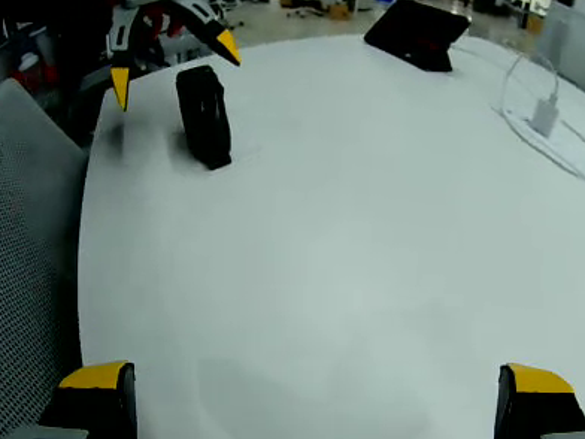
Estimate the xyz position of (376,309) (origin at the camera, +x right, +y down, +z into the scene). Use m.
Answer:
(0.056, 0.061, 0.201)

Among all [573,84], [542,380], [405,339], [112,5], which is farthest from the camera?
[573,84]

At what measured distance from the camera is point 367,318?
0.197m

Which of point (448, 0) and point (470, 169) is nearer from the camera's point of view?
point (470, 169)

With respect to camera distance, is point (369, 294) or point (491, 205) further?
point (491, 205)

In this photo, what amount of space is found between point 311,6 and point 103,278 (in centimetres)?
442.5

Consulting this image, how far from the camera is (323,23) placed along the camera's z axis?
10.369 ft

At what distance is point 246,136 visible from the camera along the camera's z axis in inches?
13.67

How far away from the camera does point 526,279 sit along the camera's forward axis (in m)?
0.206

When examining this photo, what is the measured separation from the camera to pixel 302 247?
241 mm

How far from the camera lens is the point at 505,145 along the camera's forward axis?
1.107 ft

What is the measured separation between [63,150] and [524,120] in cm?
67.6

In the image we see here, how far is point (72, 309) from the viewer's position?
0.737ft

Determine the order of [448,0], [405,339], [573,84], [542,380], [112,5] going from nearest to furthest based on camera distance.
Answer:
1. [542,380]
2. [405,339]
3. [112,5]
4. [573,84]
5. [448,0]

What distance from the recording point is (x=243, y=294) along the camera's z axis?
0.214 m

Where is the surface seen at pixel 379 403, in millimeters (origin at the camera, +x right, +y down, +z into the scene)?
(49, 109, 158)

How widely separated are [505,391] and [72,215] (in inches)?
15.36

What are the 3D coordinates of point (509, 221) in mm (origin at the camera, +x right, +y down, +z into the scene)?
(205, 3, 249)

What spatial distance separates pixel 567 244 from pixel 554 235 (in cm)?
1.9

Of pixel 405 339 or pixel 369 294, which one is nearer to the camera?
pixel 405 339

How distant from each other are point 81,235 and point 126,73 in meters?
0.179

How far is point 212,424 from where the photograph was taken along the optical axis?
0.499ft

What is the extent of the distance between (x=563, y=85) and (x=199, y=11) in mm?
886
